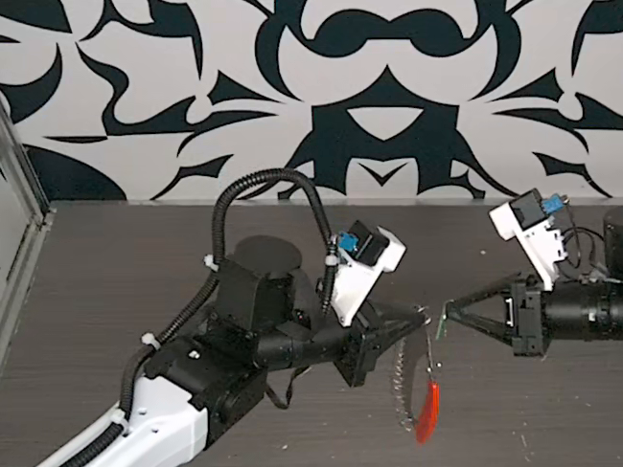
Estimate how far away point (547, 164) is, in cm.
124.3
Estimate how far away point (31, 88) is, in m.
1.117
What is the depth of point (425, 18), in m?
1.032
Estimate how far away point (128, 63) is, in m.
1.081
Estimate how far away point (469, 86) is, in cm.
111.8
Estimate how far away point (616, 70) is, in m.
1.100
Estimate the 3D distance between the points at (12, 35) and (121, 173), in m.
0.279
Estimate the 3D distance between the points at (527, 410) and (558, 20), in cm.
55.5
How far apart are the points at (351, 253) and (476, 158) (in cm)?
63.8
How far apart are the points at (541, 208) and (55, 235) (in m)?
0.886
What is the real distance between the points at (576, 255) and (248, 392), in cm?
31.9
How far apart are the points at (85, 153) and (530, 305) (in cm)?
85.6
